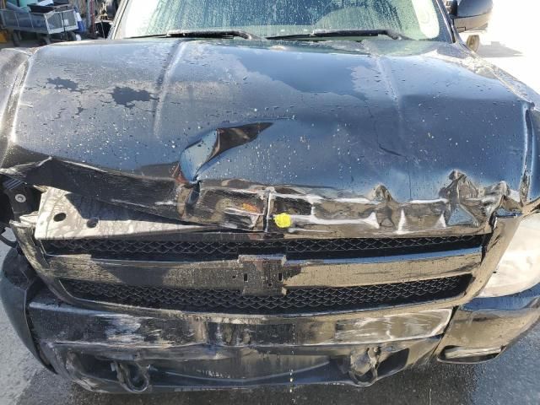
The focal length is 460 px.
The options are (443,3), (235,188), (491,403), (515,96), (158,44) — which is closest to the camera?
(235,188)

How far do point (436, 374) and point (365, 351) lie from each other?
3.00 feet

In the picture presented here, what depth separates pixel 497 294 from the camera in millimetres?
1748

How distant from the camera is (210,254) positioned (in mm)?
1477

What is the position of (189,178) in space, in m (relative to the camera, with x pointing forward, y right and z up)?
(1.33, -0.23, 0.07)

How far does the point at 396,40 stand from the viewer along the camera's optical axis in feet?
7.55

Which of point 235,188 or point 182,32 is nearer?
point 235,188

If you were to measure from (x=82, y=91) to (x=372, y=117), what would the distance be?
0.94 metres

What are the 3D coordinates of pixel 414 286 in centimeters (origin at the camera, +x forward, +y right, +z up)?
(164, 52, -30)

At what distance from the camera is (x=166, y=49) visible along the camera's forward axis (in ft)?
5.86

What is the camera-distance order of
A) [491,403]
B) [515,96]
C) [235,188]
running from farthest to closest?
[491,403] → [515,96] → [235,188]

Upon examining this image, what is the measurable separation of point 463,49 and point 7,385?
2.89m

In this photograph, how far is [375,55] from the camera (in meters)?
1.87

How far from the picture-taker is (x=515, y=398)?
91.0 inches

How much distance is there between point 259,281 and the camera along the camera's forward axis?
1.46 m

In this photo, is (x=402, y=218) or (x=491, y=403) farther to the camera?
(x=491, y=403)

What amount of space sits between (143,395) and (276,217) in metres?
1.49

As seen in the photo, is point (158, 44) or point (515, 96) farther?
point (158, 44)

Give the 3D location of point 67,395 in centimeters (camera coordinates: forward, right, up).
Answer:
(234, -103, -99)

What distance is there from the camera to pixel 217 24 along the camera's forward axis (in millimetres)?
2465

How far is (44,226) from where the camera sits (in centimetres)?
145

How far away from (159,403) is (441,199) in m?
1.71

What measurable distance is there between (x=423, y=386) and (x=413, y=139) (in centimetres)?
154
